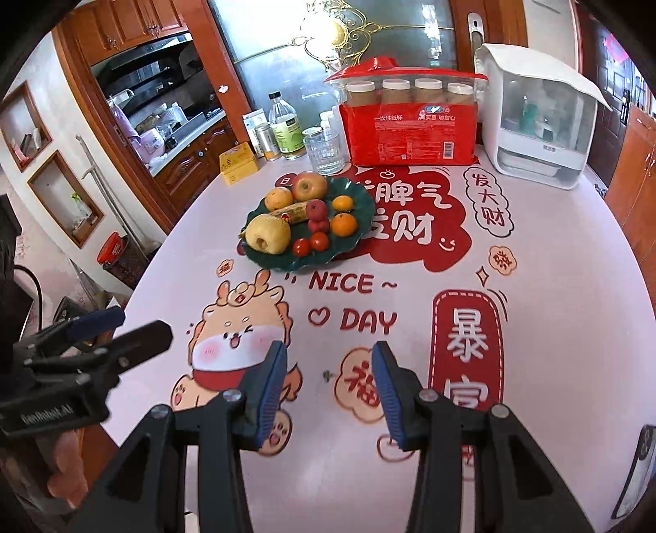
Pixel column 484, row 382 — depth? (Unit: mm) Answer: 231 millimeters
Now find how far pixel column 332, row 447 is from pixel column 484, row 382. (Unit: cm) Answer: 18.7 centimeters
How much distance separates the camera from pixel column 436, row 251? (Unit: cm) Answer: 34.8 centimeters
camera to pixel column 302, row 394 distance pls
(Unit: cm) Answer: 27.6 centimeters
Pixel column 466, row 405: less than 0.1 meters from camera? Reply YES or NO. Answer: NO
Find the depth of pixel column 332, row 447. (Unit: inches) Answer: 9.2 inches
